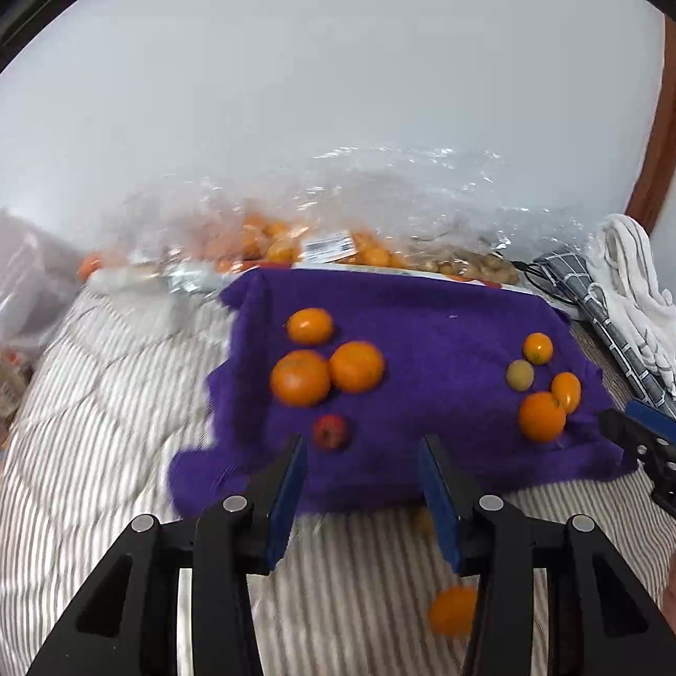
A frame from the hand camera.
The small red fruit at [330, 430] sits 19 cm from the camera.
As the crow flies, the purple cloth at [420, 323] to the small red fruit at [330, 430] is 16 cm.
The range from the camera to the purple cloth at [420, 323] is 31 cm.
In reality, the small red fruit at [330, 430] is 2 cm wide.
